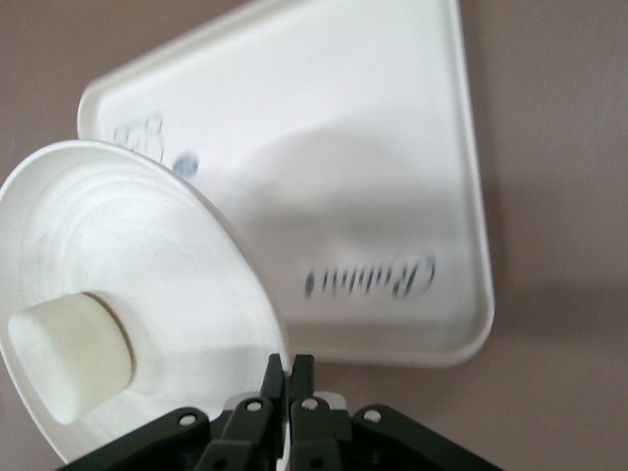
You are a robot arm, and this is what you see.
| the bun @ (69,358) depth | 7.2in. |
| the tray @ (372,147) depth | 8.7in. |
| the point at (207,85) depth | 10.6in. |
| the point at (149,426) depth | 4.2in. |
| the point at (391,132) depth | 8.4in. |
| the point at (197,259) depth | 6.8in. |
